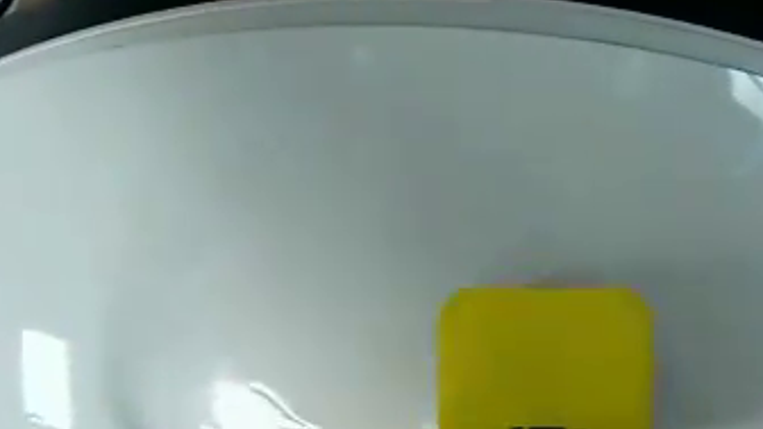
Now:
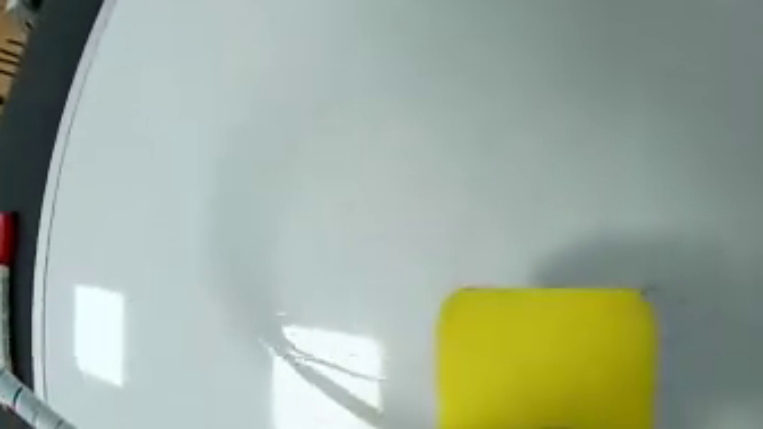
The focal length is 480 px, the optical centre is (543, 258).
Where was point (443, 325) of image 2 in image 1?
moved
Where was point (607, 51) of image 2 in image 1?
out of view
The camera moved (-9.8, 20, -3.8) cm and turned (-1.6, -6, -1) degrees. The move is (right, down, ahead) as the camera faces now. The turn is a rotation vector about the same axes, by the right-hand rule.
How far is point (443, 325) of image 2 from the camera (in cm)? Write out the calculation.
Same point in image 1: it moved, so can't triangulate
Depth by eye ~ 9.7 cm
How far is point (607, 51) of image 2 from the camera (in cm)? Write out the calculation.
Same point in image 1: out of view, so can't triangulate
Depth by eye ~ 17.4 cm
